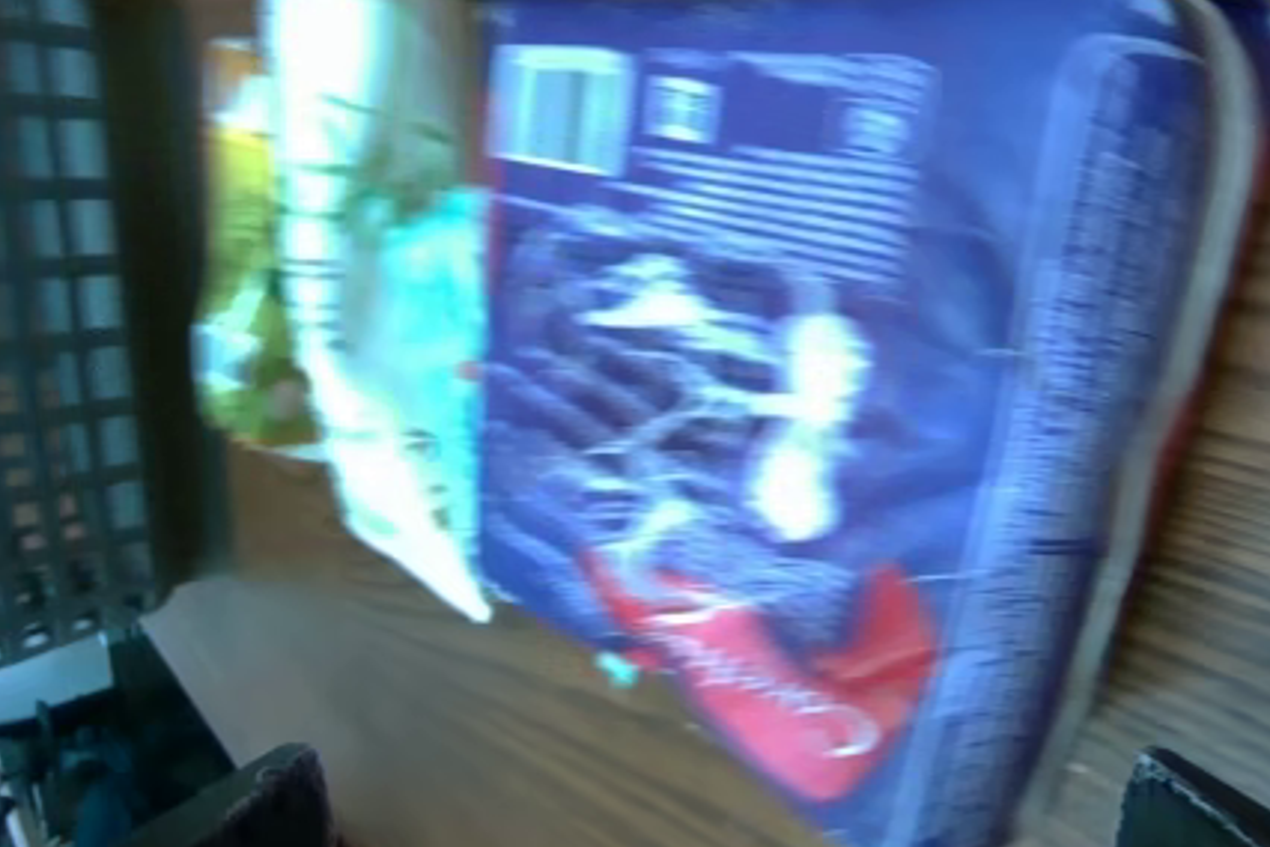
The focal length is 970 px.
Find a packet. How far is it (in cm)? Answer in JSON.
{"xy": [877, 195], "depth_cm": 11.8}
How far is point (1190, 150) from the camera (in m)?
0.108
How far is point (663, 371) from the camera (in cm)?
14.3
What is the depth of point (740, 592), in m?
0.137
